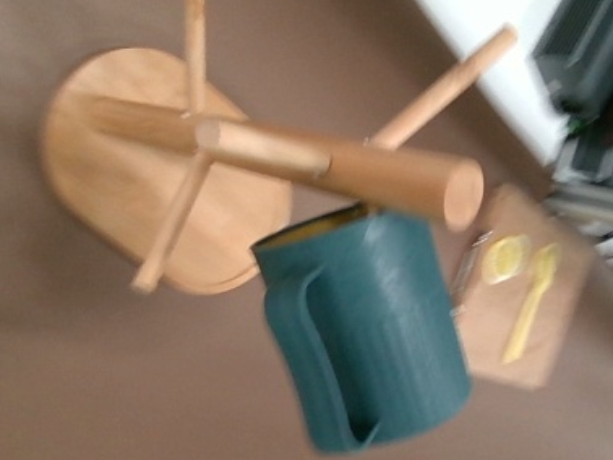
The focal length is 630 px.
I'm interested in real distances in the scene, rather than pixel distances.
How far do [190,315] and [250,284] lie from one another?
0.062 meters

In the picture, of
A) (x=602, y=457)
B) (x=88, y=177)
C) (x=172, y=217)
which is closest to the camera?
(x=172, y=217)

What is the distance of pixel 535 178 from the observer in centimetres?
82.8

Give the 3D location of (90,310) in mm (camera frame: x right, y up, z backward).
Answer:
(-154, -58, -449)

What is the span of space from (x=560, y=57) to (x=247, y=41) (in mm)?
424

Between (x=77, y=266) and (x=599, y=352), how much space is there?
1.032 metres

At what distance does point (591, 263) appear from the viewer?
3.356ft

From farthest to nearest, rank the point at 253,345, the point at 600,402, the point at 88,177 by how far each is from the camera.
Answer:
1. the point at 600,402
2. the point at 253,345
3. the point at 88,177

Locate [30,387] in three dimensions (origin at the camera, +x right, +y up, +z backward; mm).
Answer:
(-190, -109, -431)

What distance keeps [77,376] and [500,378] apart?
24.05 inches

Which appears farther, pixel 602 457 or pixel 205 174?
pixel 602 457

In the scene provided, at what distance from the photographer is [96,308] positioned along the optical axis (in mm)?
452

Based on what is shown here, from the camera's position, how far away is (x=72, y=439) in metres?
0.461

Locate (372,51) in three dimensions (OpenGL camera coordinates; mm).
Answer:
(60, 162, -578)

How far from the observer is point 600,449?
4.301ft

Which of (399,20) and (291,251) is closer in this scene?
(291,251)

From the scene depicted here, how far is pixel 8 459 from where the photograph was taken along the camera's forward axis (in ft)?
1.417

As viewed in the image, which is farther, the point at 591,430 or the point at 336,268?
the point at 591,430

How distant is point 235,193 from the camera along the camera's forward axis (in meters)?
0.505

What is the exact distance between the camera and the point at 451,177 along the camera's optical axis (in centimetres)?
21.2

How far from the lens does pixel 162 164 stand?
456 mm

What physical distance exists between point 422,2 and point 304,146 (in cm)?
40.9

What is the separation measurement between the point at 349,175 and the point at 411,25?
0.409 metres
